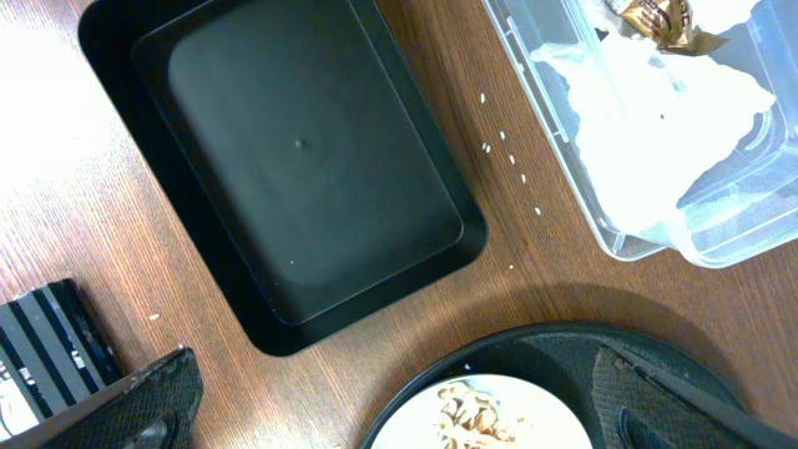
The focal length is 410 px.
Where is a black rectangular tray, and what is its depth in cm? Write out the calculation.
Pixel: (262, 89)
Edge pixels: (166, 192), (407, 68)
Size in the image = sqrt((407 - 166)^2 + (192 - 68)^2) = 271 px
True size ≈ 19.5 cm
Depth = focal length * true size / size in the image = 410 * 19.5 / 271 = 29.5 cm
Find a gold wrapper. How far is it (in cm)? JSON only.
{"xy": [655, 20], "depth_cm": 28.9}
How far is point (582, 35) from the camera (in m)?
0.29
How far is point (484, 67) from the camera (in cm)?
31.3
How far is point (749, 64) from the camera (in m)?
0.32
